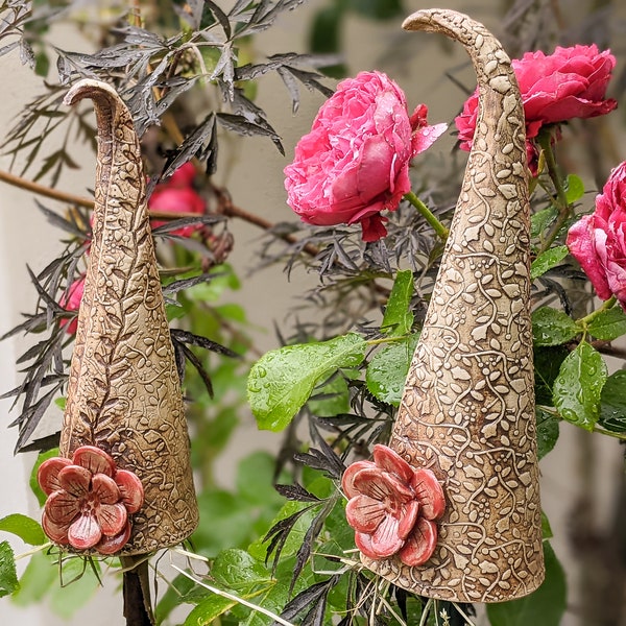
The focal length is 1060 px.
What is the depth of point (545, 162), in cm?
55.3
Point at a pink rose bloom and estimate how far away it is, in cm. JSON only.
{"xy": [358, 155], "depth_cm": 47.6}
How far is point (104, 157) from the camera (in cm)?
51.8
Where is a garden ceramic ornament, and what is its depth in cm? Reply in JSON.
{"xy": [464, 381], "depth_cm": 45.6}
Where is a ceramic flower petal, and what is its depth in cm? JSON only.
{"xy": [381, 485], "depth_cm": 47.0}
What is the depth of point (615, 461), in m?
0.682
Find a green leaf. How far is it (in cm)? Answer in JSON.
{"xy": [296, 377], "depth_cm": 50.9}
